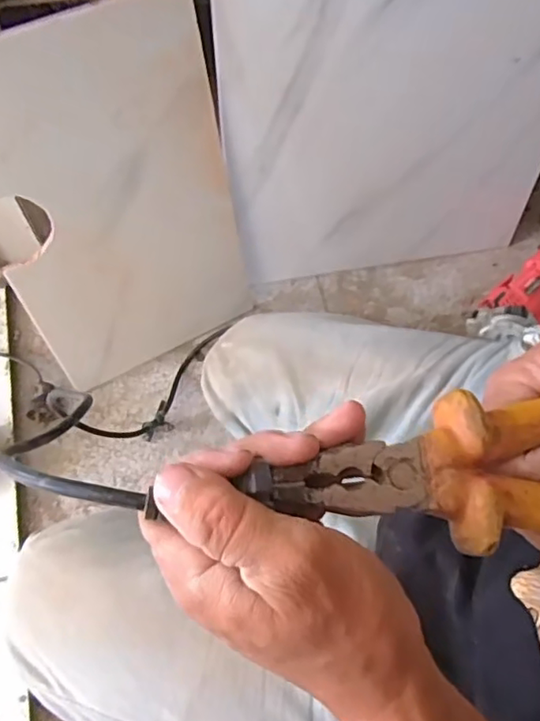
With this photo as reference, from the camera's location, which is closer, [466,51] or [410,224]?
[466,51]

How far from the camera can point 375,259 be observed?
2.756 ft

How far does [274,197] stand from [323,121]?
0.349ft

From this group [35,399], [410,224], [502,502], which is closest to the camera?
[502,502]

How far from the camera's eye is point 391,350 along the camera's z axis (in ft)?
1.766

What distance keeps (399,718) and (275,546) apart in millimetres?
75

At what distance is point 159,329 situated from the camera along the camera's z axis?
2.496 feet

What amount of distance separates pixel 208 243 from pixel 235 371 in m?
0.179

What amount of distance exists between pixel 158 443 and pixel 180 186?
29.8cm

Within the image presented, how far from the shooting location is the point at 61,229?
0.591 metres

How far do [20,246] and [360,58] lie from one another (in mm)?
453

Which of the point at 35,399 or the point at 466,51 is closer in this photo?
the point at 466,51

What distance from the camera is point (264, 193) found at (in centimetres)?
71.0

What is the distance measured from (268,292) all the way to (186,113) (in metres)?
0.290

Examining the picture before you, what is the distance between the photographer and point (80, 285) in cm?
64.7

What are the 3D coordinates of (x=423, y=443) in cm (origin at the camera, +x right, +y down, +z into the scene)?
(6.4, 3.5, 25.4)

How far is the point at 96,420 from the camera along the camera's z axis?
2.449ft

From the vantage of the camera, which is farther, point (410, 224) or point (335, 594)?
point (410, 224)

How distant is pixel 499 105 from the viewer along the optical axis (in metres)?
0.689

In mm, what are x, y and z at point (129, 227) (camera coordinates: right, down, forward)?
(-145, -137, 639)

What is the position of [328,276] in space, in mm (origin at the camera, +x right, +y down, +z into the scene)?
(81, -115, 840)

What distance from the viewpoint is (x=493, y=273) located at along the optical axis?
0.860 meters

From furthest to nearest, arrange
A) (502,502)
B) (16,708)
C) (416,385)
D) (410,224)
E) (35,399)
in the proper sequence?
1. (410,224)
2. (35,399)
3. (16,708)
4. (416,385)
5. (502,502)
